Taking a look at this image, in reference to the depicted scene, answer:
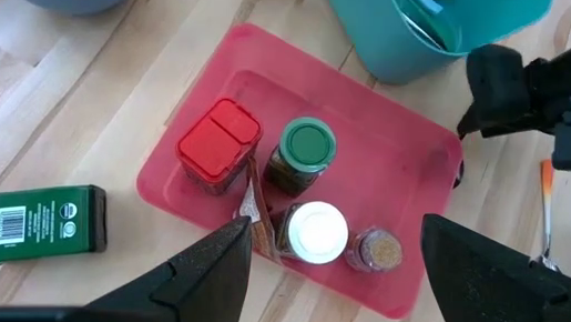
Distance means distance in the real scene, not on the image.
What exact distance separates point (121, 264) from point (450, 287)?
1.039 feet

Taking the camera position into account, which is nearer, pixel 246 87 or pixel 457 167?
pixel 457 167

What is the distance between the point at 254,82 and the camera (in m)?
0.39

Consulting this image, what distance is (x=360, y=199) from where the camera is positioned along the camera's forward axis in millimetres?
382

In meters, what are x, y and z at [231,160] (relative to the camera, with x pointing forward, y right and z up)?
(0.286, -0.042, 0.000)

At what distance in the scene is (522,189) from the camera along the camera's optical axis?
16.48 inches

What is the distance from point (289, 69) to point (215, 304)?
0.32 meters

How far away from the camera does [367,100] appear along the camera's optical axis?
0.36m

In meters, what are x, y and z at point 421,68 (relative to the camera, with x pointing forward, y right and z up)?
(0.358, 0.138, 0.094)

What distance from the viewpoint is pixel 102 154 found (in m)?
0.35

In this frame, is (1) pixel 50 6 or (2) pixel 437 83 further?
(2) pixel 437 83

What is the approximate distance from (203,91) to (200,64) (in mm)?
65

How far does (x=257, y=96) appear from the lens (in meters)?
0.39

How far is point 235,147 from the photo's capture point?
28.9cm

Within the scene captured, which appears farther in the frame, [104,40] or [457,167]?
[104,40]

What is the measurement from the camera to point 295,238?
0.25 m

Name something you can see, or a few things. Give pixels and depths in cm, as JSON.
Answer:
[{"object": "green-lidded jar", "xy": [305, 149], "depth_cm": 27.1}, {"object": "green packet", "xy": [43, 224], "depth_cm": 30.2}, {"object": "small spice jar", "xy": [375, 249], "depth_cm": 31.3}, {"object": "white-lidded jar", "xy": [316, 233], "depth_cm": 25.7}, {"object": "red-lidded box", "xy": [217, 144], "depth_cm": 28.7}]

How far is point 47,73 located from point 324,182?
0.29 meters
